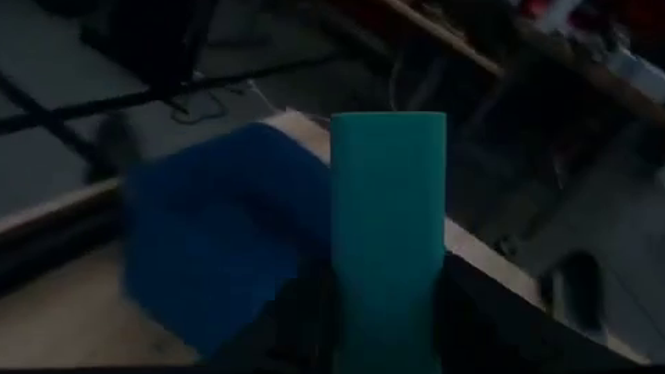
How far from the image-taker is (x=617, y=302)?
2.459 m

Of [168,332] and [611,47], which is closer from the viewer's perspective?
[168,332]

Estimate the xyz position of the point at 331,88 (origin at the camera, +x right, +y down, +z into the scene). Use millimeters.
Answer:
(-7, -661, 3045)

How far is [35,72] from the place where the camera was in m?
1.716

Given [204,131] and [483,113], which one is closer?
[204,131]

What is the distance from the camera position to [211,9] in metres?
1.974

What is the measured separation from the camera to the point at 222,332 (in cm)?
21.1

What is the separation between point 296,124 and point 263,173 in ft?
0.598

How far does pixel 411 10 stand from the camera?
7.262 ft

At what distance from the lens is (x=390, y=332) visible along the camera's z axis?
90 millimetres

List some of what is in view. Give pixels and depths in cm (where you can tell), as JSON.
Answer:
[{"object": "cyan block", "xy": [386, 244], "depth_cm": 9.0}, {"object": "blue tray", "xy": [210, 244]}]

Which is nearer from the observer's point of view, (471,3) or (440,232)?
(440,232)

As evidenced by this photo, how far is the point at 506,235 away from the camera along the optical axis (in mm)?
2389

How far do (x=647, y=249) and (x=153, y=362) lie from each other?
4.003 metres

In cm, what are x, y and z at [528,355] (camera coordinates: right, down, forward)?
(2.7, 2.3, 6.0)

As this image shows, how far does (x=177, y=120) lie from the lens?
6.290ft

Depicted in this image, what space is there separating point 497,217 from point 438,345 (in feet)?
8.567

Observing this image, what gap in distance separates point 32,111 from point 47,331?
1660 millimetres
